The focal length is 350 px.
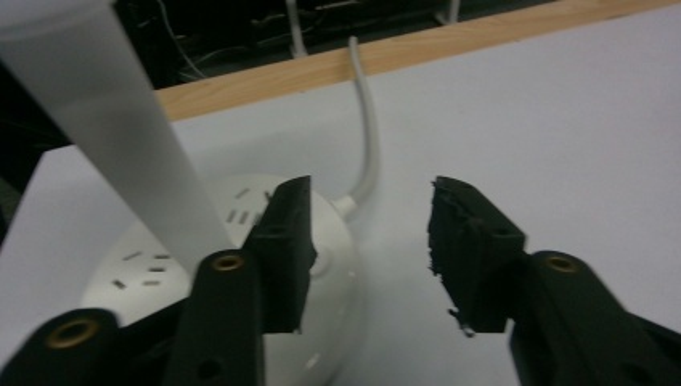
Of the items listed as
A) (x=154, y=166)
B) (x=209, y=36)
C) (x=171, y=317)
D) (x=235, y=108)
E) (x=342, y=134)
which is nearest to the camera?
(x=171, y=317)

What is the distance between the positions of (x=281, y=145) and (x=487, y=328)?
0.19 meters

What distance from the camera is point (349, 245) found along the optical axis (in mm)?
152

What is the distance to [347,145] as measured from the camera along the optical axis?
23.8 centimetres

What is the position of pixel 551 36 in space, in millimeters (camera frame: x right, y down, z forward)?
(191, -142, 312)

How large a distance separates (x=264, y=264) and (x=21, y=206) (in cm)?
24.7

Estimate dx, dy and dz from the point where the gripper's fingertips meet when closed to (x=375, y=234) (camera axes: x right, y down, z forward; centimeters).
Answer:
(0.9, 1.5, 7.5)

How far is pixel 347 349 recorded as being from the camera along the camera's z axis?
150mm

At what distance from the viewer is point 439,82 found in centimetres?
28.0

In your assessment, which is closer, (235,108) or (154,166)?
(154,166)

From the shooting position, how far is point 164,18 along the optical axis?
1.38 m

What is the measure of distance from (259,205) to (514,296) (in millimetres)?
123

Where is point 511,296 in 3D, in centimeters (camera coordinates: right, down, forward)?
(3.8, 2.3, 7.7)

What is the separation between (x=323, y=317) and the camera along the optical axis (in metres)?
0.13

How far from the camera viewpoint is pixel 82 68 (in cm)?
7.2

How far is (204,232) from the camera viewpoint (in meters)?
0.12

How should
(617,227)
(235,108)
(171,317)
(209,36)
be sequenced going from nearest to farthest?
1. (171,317)
2. (617,227)
3. (235,108)
4. (209,36)

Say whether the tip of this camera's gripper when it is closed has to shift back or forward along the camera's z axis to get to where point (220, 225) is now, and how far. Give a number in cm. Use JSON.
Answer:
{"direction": "forward", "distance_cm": 1.9}

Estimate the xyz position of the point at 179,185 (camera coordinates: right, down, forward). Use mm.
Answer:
(-49, -2, 106)

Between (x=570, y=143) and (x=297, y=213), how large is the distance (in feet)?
0.69

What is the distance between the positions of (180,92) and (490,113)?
28.2 centimetres

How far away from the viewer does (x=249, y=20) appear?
149.7 centimetres

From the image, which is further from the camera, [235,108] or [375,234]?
[235,108]

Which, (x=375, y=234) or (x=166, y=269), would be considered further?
(x=375, y=234)

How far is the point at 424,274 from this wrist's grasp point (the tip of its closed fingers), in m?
0.07

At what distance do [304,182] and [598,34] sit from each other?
342 millimetres

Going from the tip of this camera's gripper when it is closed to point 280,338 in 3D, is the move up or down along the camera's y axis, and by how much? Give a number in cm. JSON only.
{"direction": "down", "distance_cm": 4.5}
